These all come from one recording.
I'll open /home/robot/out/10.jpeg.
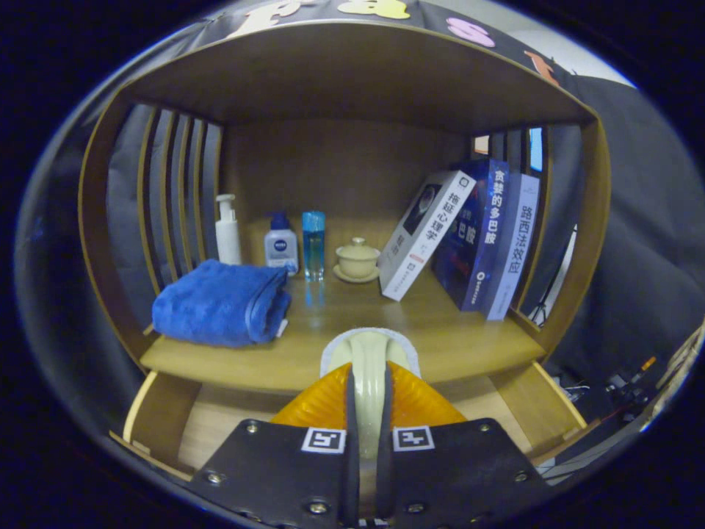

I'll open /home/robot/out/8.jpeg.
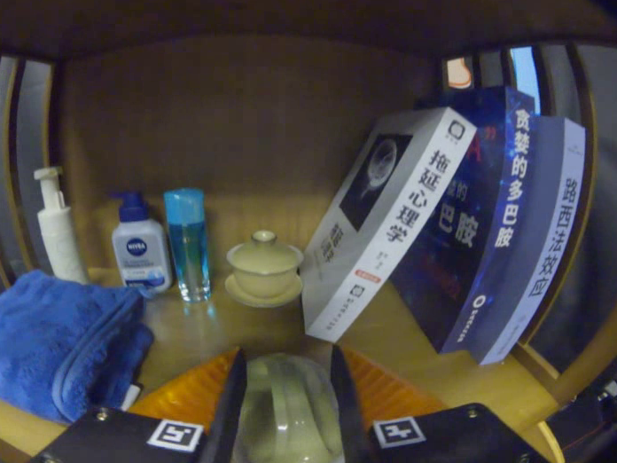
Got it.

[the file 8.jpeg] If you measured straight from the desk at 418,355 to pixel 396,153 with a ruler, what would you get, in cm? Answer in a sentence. It's about 20.9 cm.
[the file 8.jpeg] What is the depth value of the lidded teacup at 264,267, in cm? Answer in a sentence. It's about 27.5 cm away.
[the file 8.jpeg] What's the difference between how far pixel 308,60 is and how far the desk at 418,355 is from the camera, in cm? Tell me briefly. 7.3 cm farther.
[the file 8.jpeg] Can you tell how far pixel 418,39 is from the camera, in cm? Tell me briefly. 26.0 cm.
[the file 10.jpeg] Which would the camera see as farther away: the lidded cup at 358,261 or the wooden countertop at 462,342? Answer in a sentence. I'd go with the lidded cup.
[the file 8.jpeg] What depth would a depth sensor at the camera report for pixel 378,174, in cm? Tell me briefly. About 26.3 cm from the camera.
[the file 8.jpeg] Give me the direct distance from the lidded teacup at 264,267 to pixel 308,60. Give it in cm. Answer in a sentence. The distance is about 29.0 cm.
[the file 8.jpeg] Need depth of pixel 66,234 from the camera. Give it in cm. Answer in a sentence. It's roughly 24.2 cm from the lens.
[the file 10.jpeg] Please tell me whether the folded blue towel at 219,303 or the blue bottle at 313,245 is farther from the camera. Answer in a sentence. The blue bottle is the more distant one.
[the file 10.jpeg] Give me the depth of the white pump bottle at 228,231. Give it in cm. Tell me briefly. Roughly 39.0 cm from the viewpoint.
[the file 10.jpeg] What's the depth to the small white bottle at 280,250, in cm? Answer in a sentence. That's 43.3 cm.
